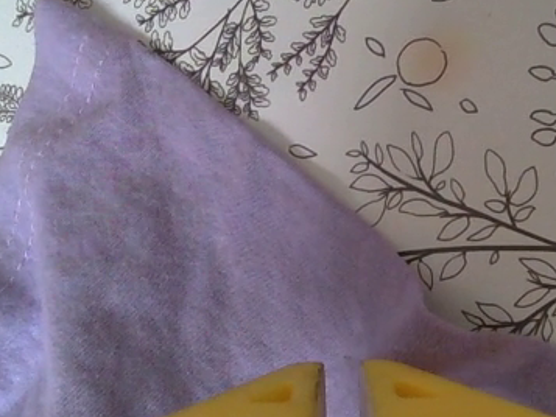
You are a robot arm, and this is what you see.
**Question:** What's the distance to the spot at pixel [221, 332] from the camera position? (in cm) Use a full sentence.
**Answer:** Along the camera's viewing axis, the spot at pixel [221, 332] is 12.4 cm out.

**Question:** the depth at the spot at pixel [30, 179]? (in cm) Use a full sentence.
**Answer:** The camera is separated from the spot at pixel [30, 179] by 14.5 cm.

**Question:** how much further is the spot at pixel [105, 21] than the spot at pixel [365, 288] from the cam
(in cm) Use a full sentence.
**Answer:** Compared with the spot at pixel [365, 288], the spot at pixel [105, 21] is farther from the lens by 3.0 cm.

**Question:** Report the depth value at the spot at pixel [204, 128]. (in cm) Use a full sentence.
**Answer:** The camera is separated from the spot at pixel [204, 128] by 12.4 cm.

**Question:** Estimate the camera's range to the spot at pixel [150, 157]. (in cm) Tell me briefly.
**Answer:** The depth of the spot at pixel [150, 157] is 13.1 cm.

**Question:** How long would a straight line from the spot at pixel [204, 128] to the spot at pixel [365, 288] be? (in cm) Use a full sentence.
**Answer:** Taking depth into account, the spot at pixel [204, 128] and the spot at pixel [365, 288] are 4.6 cm apart.

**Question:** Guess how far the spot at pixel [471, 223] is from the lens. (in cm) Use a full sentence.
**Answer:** The camera sees the spot at pixel [471, 223] at a depth of 10.1 cm.

